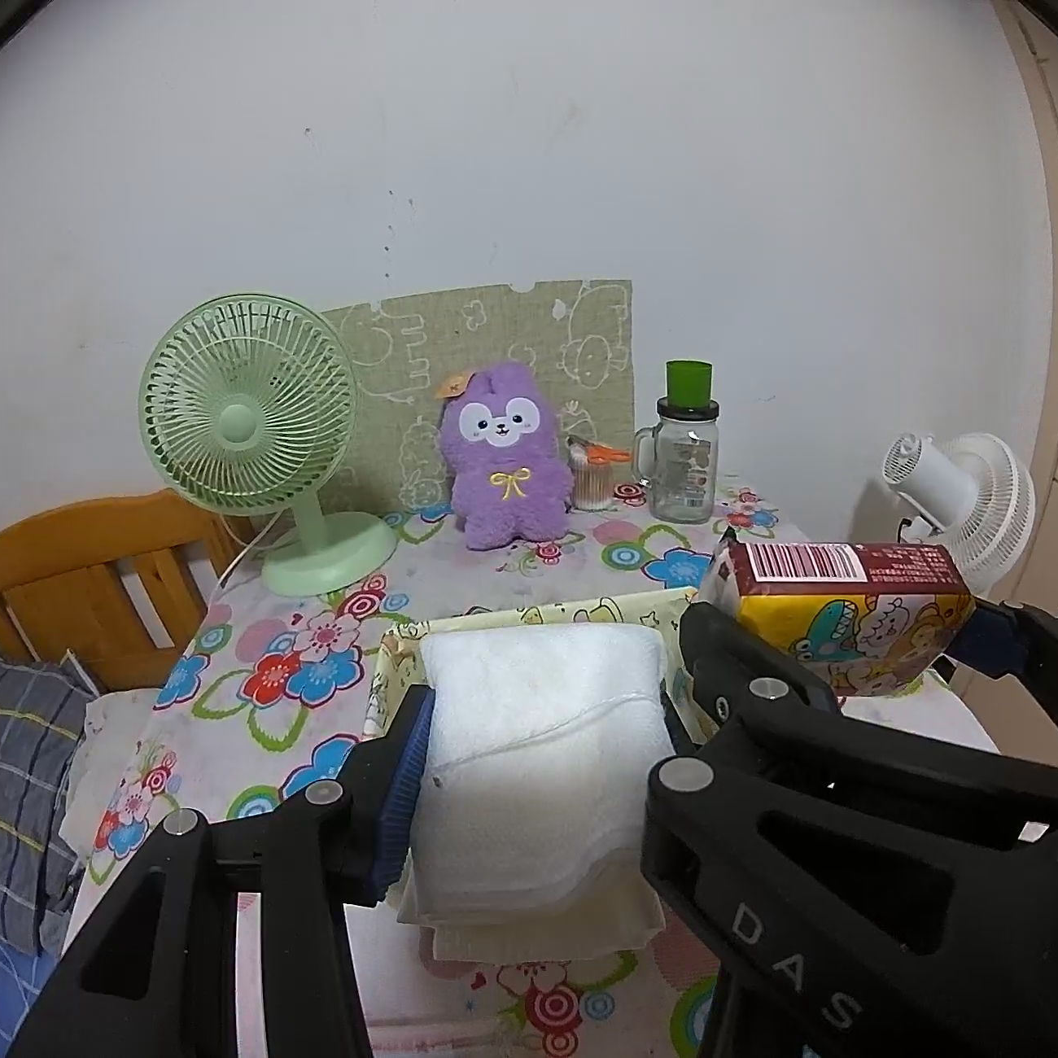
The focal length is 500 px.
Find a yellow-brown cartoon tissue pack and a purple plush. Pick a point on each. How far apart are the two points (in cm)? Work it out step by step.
Yellow-brown cartoon tissue pack: at (865, 615), depth ≈ 10.1 cm
Purple plush: at (513, 487), depth ≈ 53.5 cm
Gap in the image plane ≈ 14.2 cm
Depth gap = 53.5 - 10.1 = 43.4 cm
Total distance = √(gap in the image plane² + depth gap²) = √(14.2² + 43.4²) = 45.7 cm
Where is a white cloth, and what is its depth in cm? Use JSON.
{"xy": [549, 732], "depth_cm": 9.9}
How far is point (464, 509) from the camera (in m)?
0.550
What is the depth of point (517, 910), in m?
0.078
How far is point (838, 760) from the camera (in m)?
0.063
